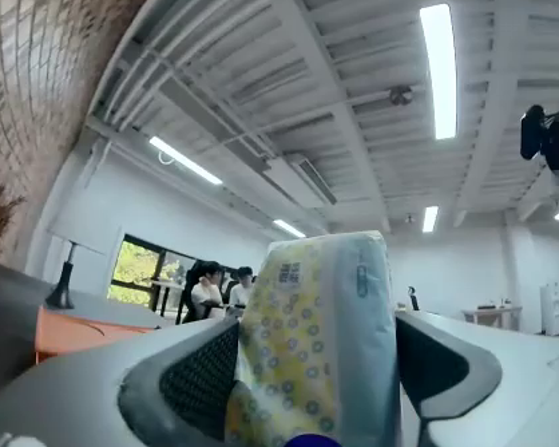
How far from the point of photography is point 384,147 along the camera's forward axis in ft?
7.885

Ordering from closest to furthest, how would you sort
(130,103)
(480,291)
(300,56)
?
(300,56)
(130,103)
(480,291)

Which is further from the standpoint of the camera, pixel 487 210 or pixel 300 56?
pixel 487 210

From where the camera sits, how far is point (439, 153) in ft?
7.223

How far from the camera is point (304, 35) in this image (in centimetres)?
121.0

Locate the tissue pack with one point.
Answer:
[324, 388]

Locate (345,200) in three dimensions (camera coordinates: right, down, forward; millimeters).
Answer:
(1334, -470, 3902)

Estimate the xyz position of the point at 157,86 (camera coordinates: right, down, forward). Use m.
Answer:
(-1.242, -1.307, 1.607)

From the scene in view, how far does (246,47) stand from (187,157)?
1.628m

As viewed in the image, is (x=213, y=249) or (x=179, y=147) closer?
(x=179, y=147)

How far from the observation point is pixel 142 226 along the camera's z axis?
349.2 centimetres

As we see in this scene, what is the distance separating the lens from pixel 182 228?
13.397 feet

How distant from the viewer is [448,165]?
7.687 ft

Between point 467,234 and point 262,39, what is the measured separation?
16.280ft

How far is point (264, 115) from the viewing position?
91.40 inches

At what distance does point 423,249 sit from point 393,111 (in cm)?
321.4

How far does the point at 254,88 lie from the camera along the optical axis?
196.6 centimetres

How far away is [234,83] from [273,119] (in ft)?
2.125
